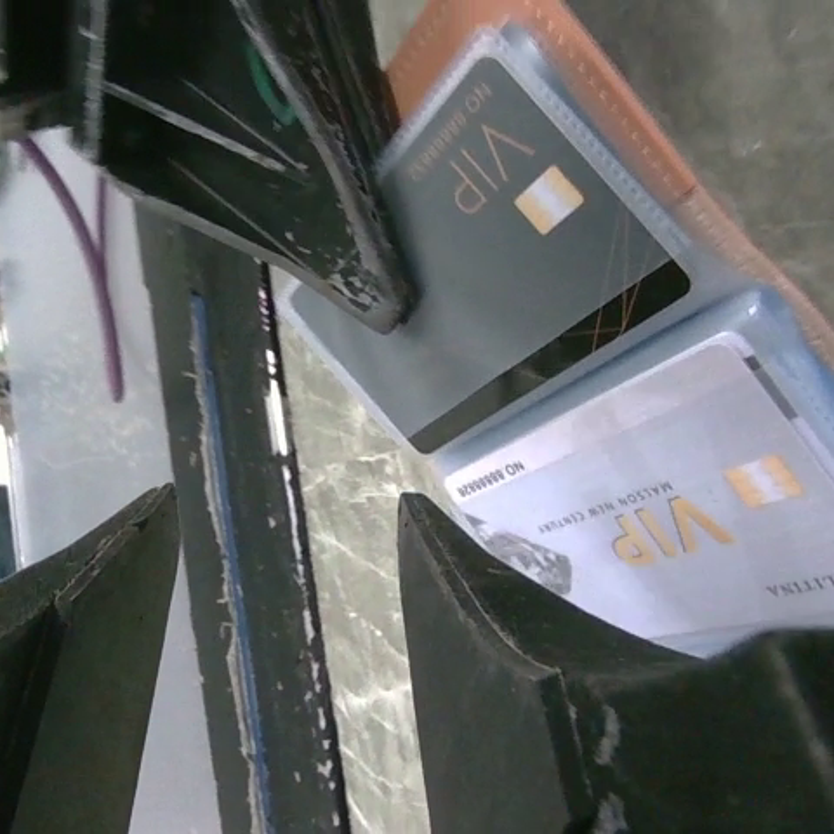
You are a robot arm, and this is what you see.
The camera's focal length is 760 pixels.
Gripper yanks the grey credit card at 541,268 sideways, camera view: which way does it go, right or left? left
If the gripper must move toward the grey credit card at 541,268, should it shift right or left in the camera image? right
